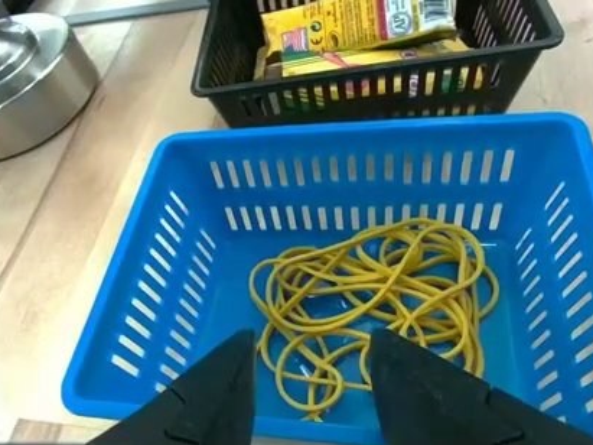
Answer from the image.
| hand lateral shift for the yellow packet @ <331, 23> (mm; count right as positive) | +18 |
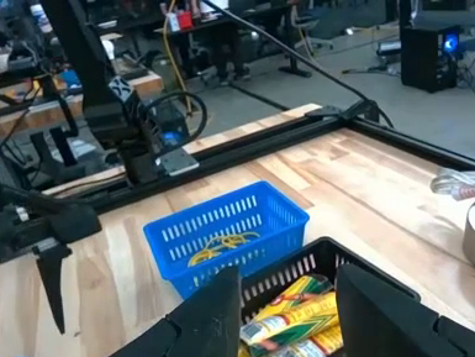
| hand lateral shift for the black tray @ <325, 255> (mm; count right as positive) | +50 |
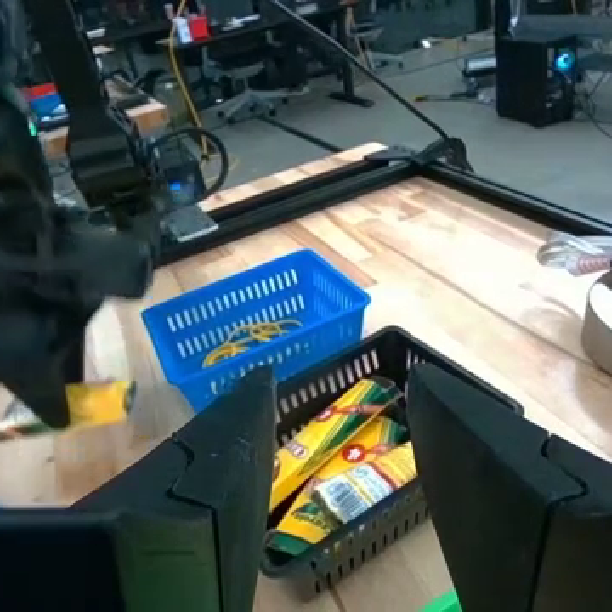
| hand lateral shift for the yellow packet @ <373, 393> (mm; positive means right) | +34 |
